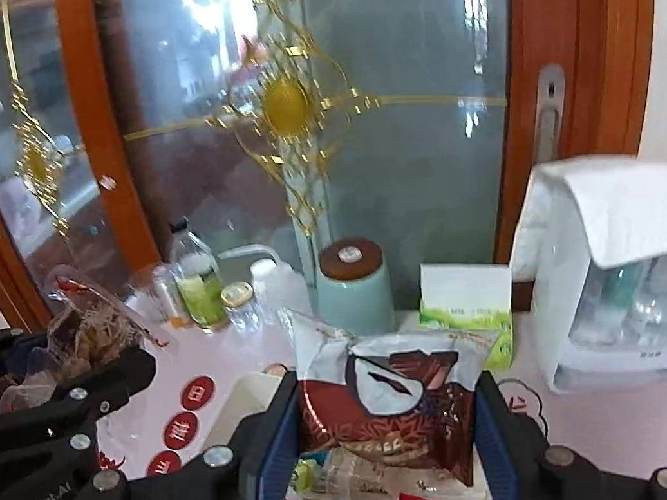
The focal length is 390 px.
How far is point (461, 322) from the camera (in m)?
0.506
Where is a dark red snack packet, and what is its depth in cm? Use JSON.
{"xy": [394, 399], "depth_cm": 10.3}
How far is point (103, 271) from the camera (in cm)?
74.5
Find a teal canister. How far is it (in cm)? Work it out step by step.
Position in the image: (355, 295)
Edges: (318, 289), (389, 284)
Span in pixels = √((389 − 318)² + (289 − 284)²) = 71 px
Physical span ≈ 9.6 cm
Distance from the camera = focal length × physical span / span in pixels = 390 × 9.6 / 71 = 52.7 cm
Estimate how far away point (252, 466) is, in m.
0.072
